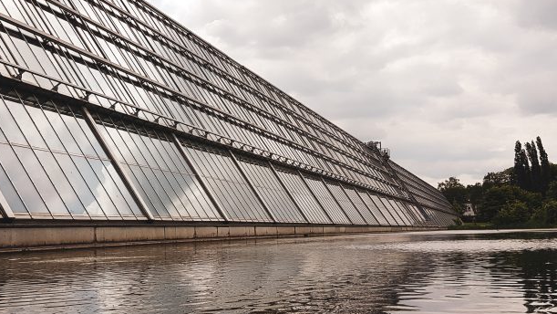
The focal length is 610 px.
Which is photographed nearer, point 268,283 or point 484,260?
point 268,283

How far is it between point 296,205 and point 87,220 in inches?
1082

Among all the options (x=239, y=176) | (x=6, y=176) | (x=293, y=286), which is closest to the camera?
(x=293, y=286)

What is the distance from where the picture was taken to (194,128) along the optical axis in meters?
36.5

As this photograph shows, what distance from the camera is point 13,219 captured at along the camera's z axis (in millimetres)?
16539

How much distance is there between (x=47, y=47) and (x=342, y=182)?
44549mm

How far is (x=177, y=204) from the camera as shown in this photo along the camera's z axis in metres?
27.7

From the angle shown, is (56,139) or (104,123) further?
(104,123)

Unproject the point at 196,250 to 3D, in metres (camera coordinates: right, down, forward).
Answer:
(-2.48, 2.81, 18.25)

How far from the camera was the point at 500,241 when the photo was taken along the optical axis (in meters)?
25.1

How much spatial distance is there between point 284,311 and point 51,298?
2.51 metres

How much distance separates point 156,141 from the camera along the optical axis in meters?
31.0

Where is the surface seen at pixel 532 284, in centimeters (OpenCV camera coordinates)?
(295, 149, 739)

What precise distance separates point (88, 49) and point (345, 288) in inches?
1046

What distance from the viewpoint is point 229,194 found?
3472 cm

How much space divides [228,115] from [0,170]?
2782 cm

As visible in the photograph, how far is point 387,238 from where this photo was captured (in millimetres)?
31662

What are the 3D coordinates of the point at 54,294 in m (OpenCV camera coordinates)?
(-2.39, 1.46, 6.36)

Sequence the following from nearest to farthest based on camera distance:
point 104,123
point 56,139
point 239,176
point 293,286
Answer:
point 293,286 → point 56,139 → point 104,123 → point 239,176

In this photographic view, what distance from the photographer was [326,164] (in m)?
64.5

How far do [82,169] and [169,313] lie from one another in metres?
18.4

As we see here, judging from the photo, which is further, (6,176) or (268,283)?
(6,176)

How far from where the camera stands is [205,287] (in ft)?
23.5
